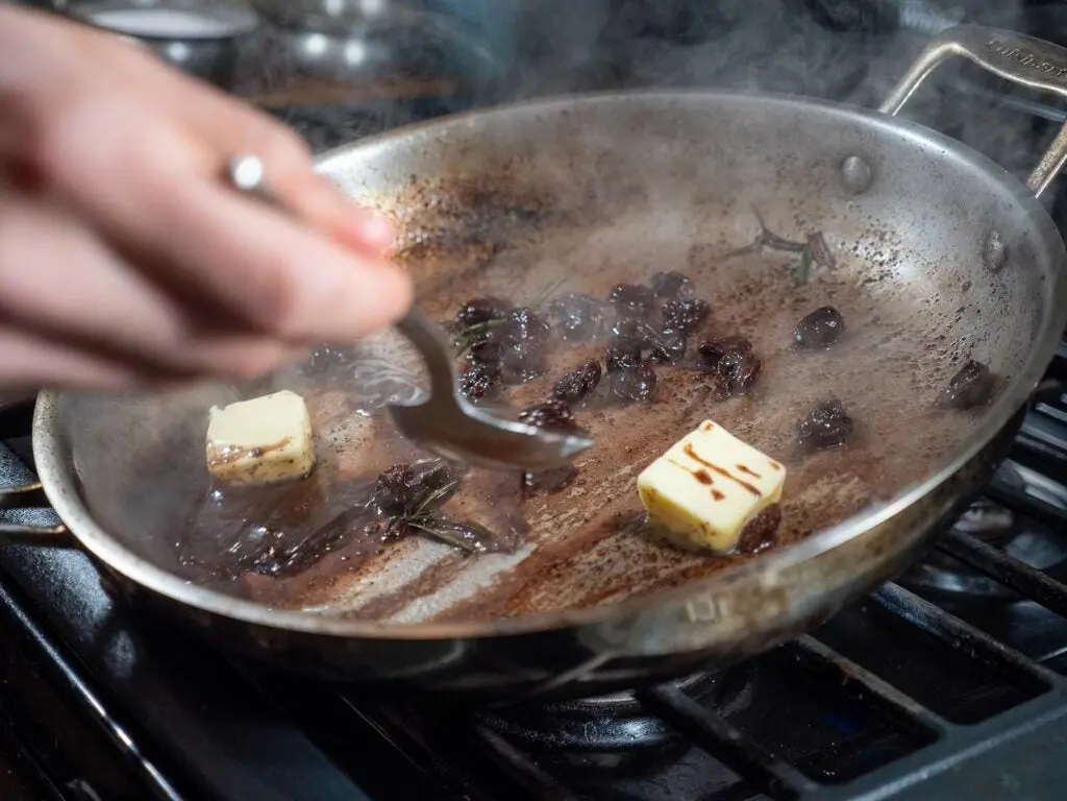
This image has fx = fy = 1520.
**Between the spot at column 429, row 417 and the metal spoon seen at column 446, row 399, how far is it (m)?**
Roughly 0.012 metres in a straight line.

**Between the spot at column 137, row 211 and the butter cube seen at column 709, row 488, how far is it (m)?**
Close to 0.205 metres.

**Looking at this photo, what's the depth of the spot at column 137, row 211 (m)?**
The spot at column 137, row 211 sits about 0.276 metres away.

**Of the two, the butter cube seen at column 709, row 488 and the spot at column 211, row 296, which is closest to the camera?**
Going with the spot at column 211, row 296.

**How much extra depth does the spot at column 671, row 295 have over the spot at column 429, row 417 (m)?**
It's 0.139 metres deeper.

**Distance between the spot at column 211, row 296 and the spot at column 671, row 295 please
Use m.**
Straight line: 0.278 metres.

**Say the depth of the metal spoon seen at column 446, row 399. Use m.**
Close to 0.390 metres.

